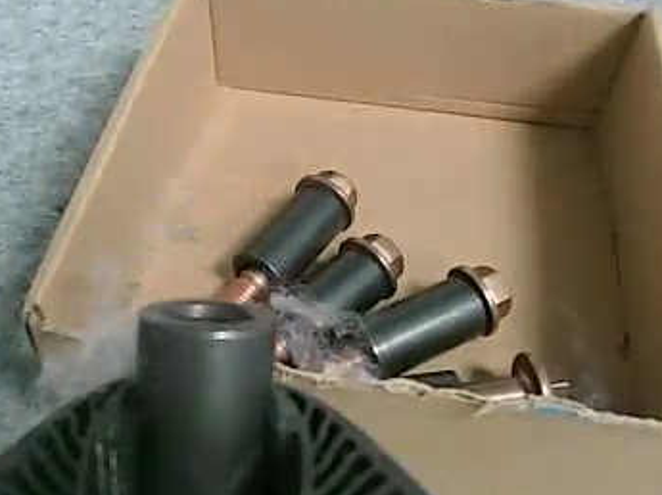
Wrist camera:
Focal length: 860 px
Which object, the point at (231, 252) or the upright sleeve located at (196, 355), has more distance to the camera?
point at (231, 252)
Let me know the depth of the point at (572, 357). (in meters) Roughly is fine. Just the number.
0.24
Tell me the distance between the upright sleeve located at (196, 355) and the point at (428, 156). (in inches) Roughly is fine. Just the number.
8
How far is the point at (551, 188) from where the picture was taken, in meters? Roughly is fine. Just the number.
0.29
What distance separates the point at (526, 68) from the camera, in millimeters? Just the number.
300
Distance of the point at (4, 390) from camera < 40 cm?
Yes
